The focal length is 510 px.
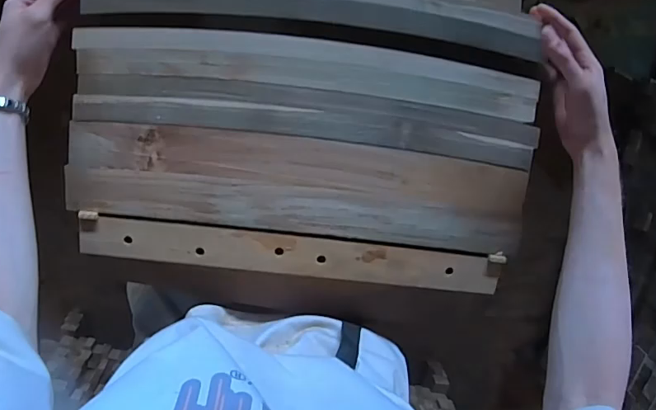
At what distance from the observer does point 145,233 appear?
19.03 inches

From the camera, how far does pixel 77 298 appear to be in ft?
4.273

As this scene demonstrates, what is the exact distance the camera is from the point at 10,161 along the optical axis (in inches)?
13.95

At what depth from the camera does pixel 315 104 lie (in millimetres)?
472

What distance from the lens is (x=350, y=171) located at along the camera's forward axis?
48.9 centimetres

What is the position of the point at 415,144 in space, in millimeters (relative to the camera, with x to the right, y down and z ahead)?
(87, -60, 492)

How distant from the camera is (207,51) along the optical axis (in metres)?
0.450

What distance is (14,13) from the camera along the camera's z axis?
0.368 metres

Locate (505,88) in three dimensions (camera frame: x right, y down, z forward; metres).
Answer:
(0.182, -0.118, 0.481)

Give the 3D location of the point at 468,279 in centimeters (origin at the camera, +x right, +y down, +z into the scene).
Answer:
(15.3, 7.7, 52.8)

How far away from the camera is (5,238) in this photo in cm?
33.3

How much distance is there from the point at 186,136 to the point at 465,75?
0.279 metres

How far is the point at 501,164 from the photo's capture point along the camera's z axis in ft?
1.650
